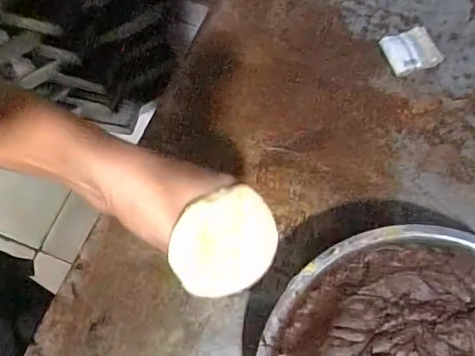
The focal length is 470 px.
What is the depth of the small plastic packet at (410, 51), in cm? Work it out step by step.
Edge pixels: (386, 59), (434, 43)
Physical size ≈ 7.8 cm
Size in the image = √((434 - 386)² + (59 - 43)²) = 51 px
Depth = focal length × physical size / size in the image = 470 × 7.8 / 51 = 71.9 cm
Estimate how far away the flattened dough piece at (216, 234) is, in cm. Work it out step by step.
Edge pixels: (222, 188), (222, 297)
Physical size ≈ 7.5 cm
Size in the image = 297 - 188 = 109 px
Depth = focal length × physical size / size in the image = 470 × 7.5 / 109 = 32.3 cm
